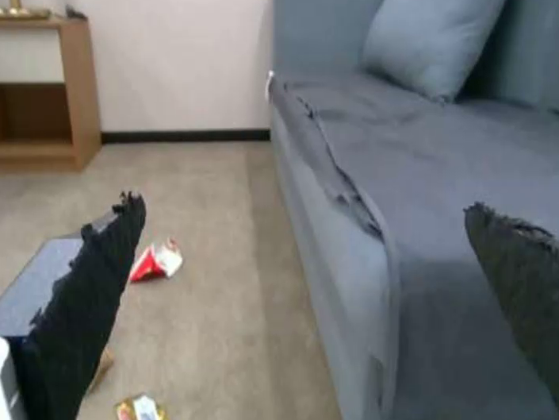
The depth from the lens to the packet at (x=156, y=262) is 99.7 cm.
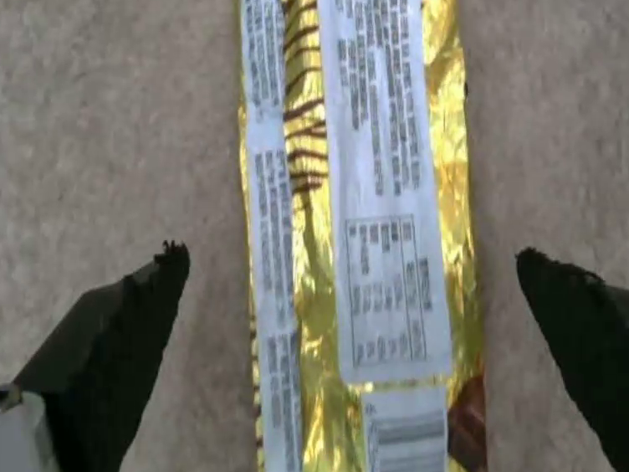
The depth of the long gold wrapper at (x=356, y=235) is 12.4 cm.
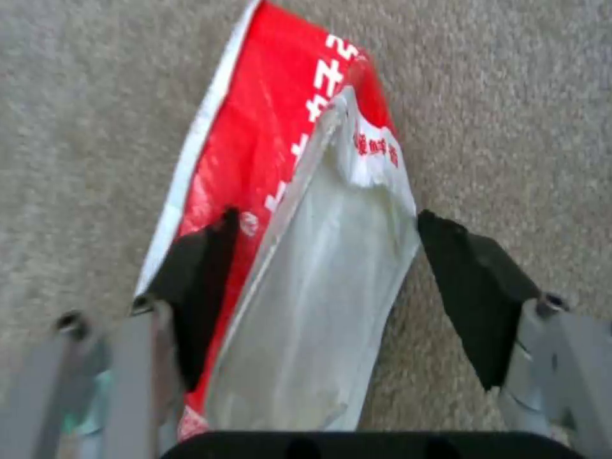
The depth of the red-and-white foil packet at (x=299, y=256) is 10.9 cm.
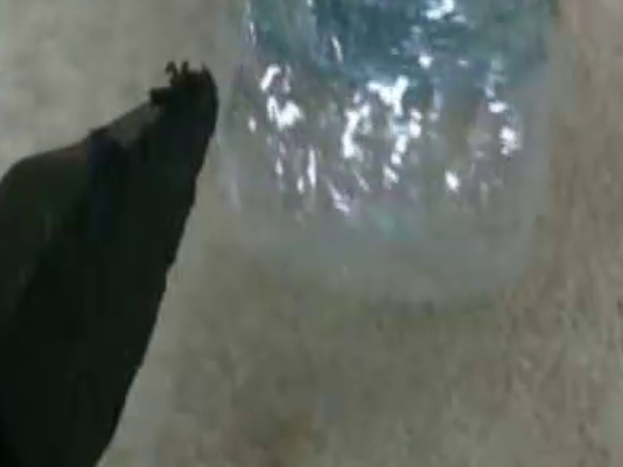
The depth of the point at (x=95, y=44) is 16.8 cm.
